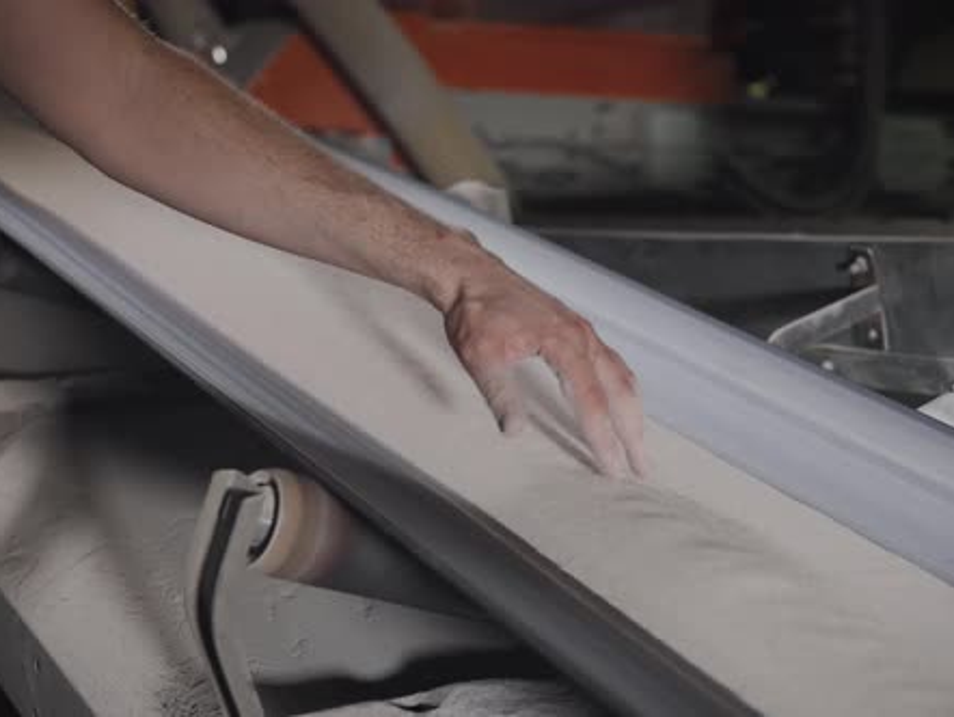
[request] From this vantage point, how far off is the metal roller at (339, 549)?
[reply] 1.31 m
